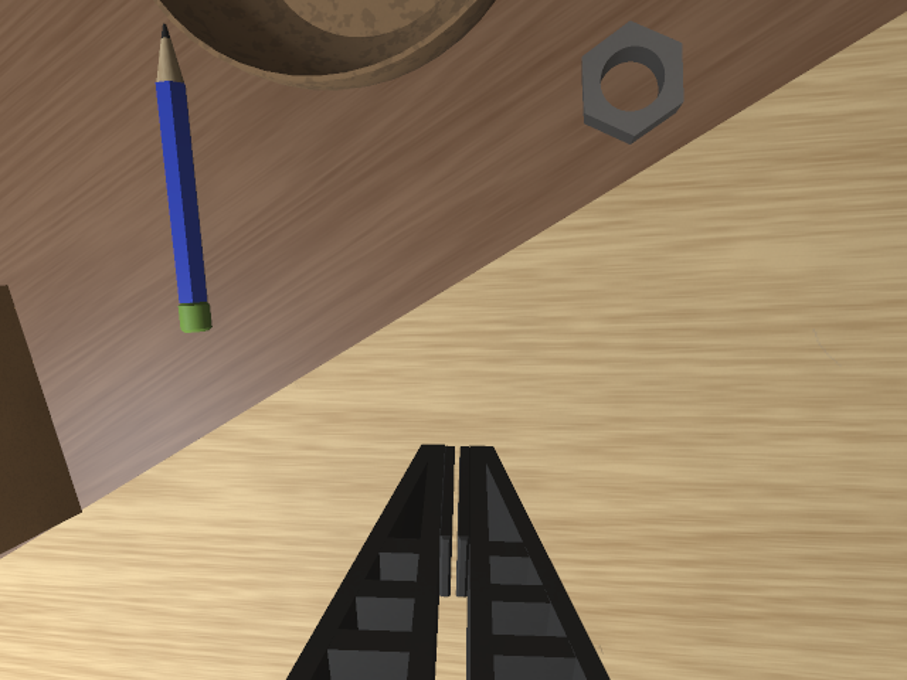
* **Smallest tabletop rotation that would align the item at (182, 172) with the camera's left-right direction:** 87°
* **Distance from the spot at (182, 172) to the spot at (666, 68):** 5.8 in
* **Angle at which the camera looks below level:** 77°
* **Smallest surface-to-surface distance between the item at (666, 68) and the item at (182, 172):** 4.9 in
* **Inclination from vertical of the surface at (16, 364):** 0°
